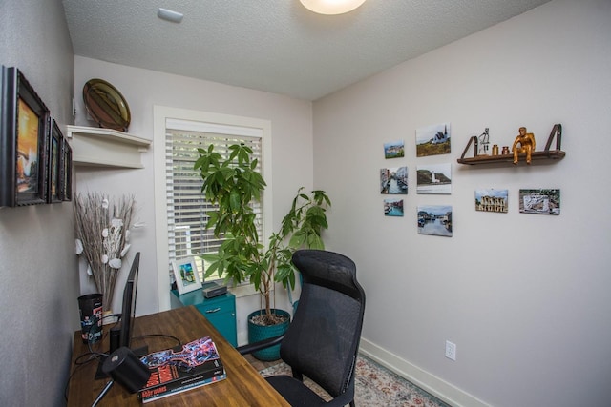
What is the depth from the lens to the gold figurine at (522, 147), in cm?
169.1
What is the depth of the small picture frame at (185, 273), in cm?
268.4
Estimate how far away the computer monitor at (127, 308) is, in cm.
110.0
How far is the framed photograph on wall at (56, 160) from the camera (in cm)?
107.4
